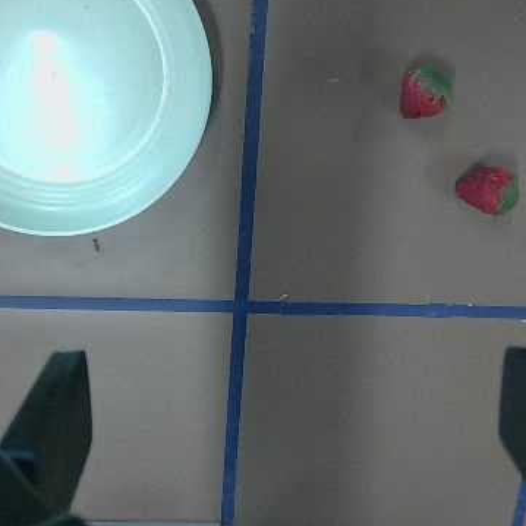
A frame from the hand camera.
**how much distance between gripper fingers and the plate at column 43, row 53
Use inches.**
12.6 in

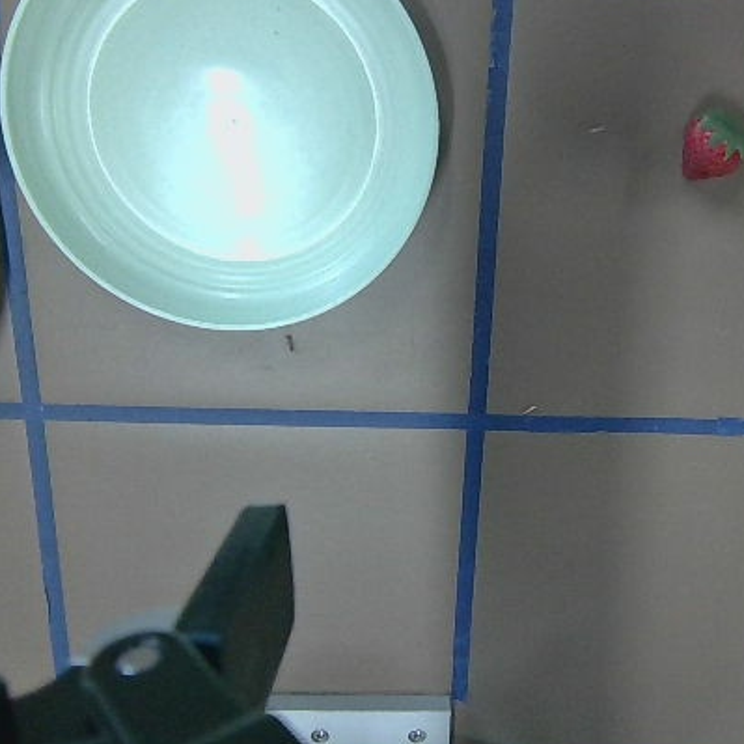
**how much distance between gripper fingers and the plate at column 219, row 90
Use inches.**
12.6 in

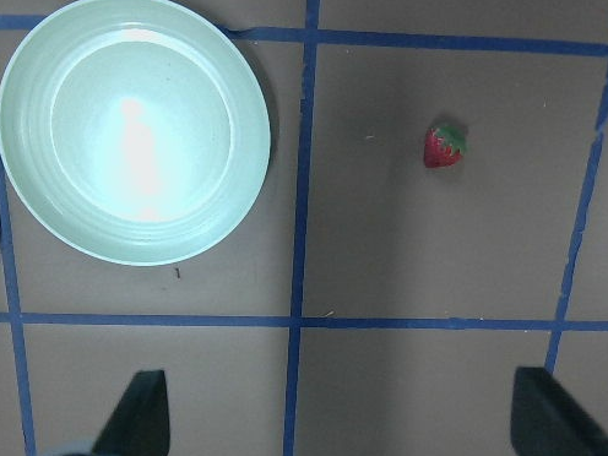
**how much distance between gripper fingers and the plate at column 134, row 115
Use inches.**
13.0 in

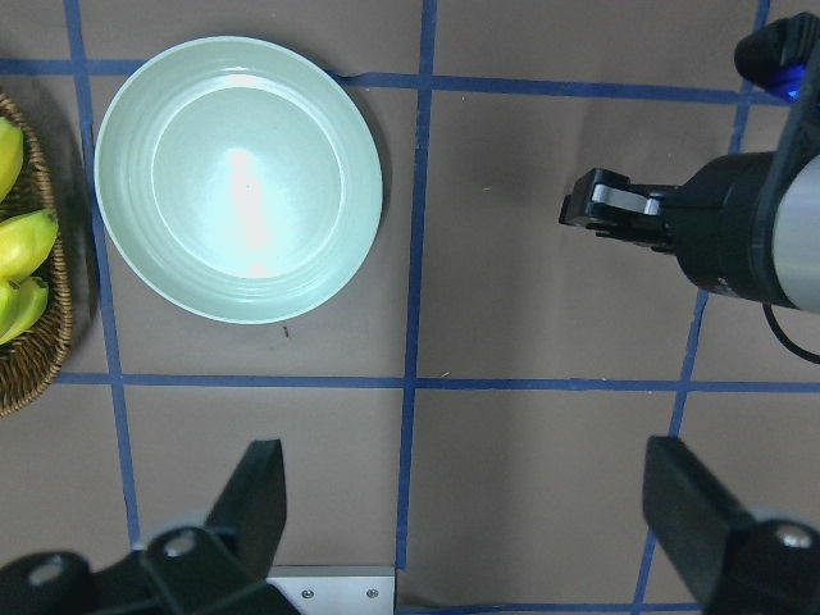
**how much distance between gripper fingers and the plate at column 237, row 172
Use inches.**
13.2 in

